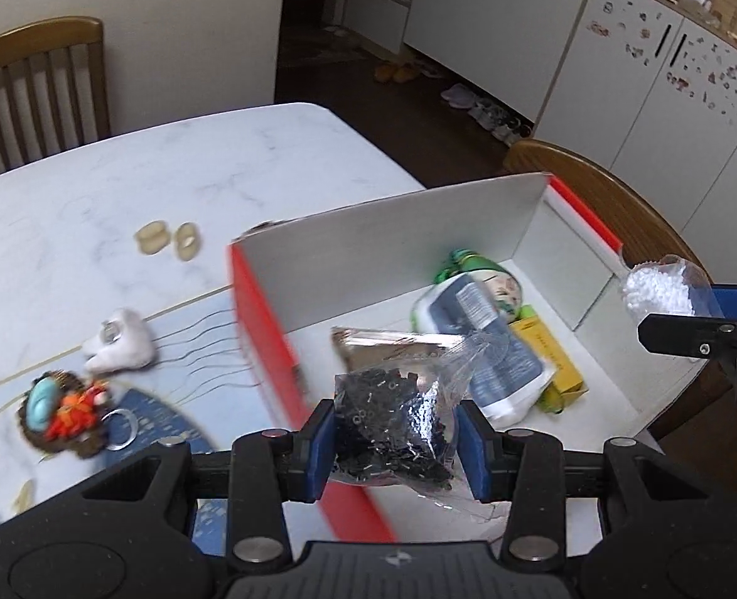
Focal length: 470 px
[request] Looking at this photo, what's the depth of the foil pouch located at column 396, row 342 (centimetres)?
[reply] 33 centimetres
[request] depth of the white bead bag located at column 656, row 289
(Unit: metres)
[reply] 0.19 metres
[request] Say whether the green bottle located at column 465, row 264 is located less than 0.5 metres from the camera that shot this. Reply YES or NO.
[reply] YES
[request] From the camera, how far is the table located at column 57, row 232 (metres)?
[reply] 0.39 metres
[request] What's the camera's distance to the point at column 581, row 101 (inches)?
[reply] 68 inches
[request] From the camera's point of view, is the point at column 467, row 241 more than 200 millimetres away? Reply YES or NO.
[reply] YES
